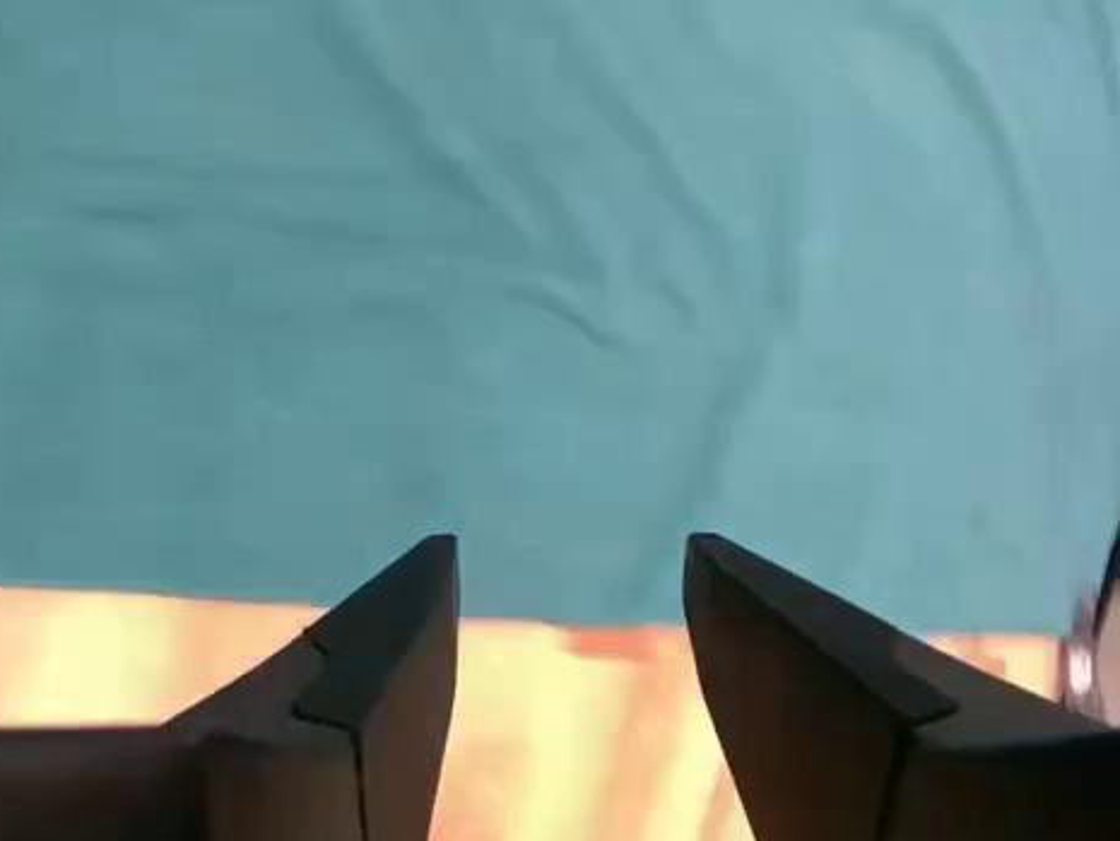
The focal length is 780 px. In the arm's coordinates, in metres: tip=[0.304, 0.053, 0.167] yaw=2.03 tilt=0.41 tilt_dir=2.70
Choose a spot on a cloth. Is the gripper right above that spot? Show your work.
Cloth: pixel (504, 287)
Going straight down, the gripper lands at: (380, 448)
Gap right in the image ≈ 0.047 m
Gap up in the image ≈ 0.058 m
Image right, in the arm's axes = (cos(yaw), sin(yaw)) = (cos(2.03), sin(2.03)) = (-0.443, 0.896)
Image up, in the arm's axes = (-sin(yaw), cos(yaw)) = (-0.896, -0.443)
Move = gap right × image right + gap up × image up = 0.047 × (-0.443, 0.896) + 0.058 × (-0.896, -0.443) = (-0.073, 0.016) m
Target = tip + move = (0.304, 0.053) + (-0.073, 0.016) = (0.231, 0.069) m
Distance to move = √((-0.073)² + 0.016²) = 0.075 m
Lined up (within 0.02 m)? 0.075 ≥ 0.02, so no
